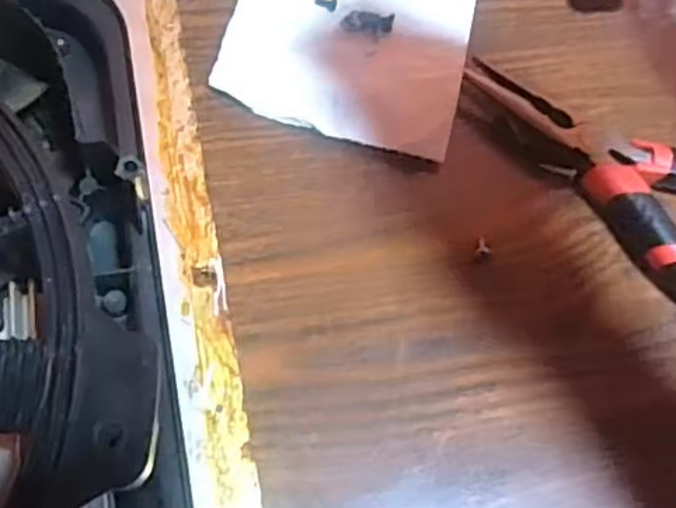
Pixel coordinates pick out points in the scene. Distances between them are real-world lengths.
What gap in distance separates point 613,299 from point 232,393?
0.486 feet

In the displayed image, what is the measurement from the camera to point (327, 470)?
27.3cm

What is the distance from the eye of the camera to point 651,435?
0.977 ft

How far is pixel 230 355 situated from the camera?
0.916 feet

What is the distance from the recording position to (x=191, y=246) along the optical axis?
0.956 feet

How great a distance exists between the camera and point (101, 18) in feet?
0.98

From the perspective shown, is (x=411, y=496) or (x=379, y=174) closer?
(x=411, y=496)

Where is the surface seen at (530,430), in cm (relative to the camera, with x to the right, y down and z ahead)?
(6.7, 6.1, 28.9)

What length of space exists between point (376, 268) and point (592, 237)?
0.288 ft

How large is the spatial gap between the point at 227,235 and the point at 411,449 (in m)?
0.10

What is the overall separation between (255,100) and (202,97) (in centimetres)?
2.2

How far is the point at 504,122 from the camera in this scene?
0.34 m

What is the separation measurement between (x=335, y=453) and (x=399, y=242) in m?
0.08

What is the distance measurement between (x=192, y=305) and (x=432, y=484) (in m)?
0.10

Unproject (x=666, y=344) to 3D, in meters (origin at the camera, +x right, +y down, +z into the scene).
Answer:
(0.120, 0.033, 0.306)

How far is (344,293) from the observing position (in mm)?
299

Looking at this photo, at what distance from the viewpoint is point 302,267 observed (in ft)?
0.98

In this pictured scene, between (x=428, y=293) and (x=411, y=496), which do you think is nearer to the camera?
(x=411, y=496)

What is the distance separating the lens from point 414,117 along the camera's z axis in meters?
0.32

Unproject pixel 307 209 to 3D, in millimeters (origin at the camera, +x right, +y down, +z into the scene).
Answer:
(-13, -18, 310)
